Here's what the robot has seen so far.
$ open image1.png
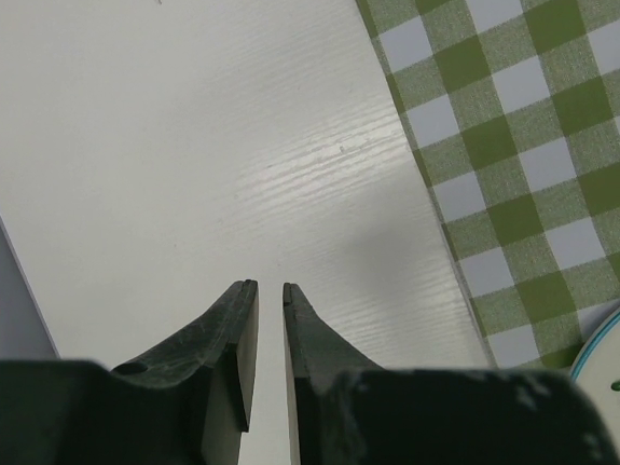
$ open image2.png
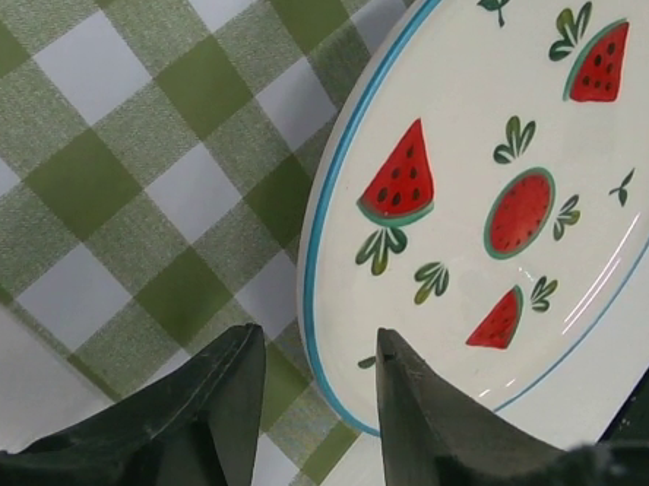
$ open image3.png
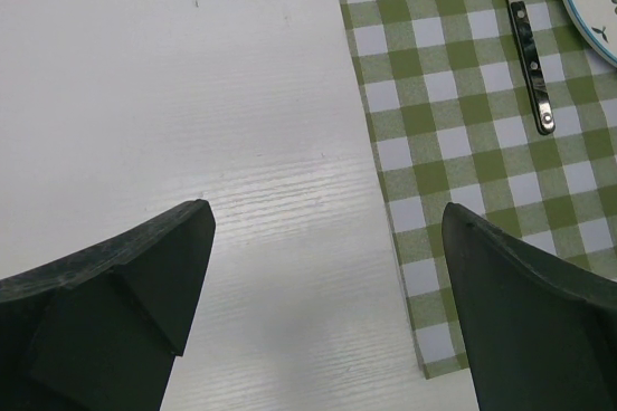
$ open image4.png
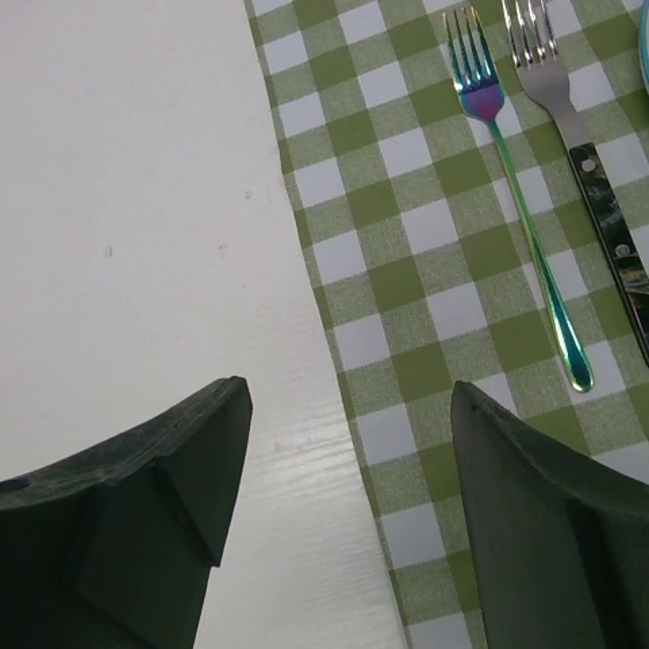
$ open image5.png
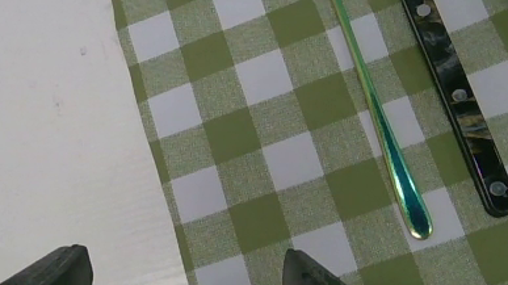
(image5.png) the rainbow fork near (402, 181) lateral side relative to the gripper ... right
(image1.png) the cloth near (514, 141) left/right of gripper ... right
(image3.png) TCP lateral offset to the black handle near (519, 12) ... right by 154 millimetres
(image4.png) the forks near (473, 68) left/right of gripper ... right
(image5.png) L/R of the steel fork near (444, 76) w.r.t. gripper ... right
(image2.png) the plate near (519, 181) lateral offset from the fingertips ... right by 75 millimetres
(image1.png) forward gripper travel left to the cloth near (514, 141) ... 116 millimetres
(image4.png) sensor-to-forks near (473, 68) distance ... 293 millimetres
